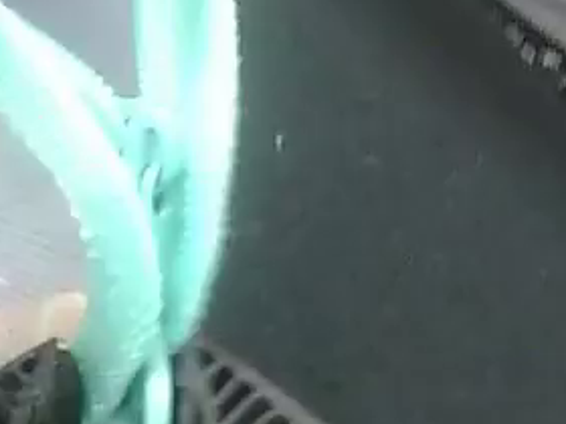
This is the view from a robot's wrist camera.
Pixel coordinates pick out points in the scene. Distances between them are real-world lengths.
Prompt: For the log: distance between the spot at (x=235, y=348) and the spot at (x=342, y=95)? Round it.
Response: around 6 inches

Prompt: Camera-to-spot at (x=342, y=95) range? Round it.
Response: around 17 inches

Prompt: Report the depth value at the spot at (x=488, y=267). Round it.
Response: around 16 inches

